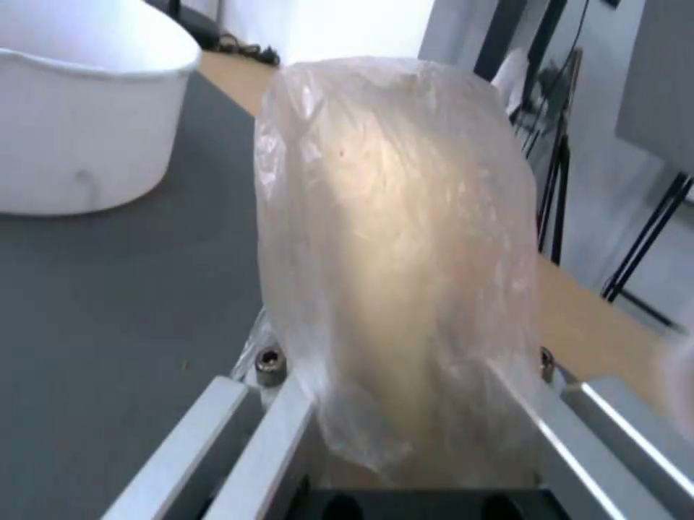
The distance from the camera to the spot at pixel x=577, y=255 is 2602 millimetres.
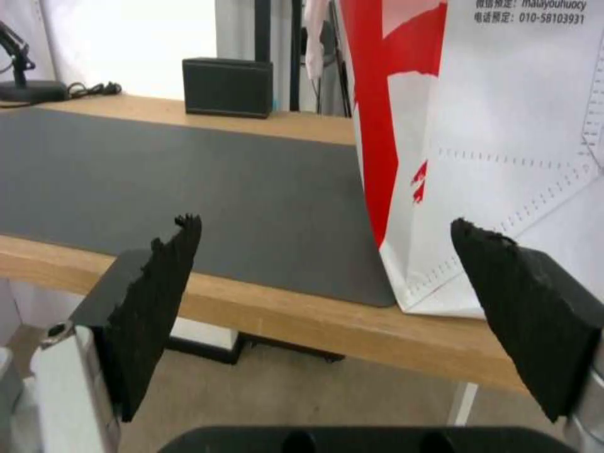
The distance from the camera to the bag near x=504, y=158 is 200 millimetres.
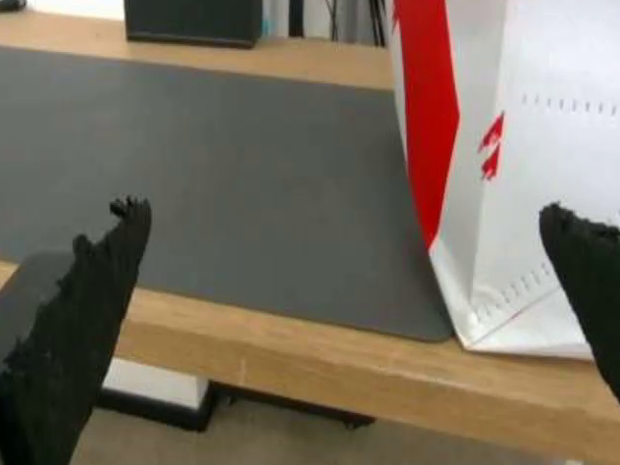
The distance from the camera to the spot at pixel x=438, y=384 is 232 millimetres.
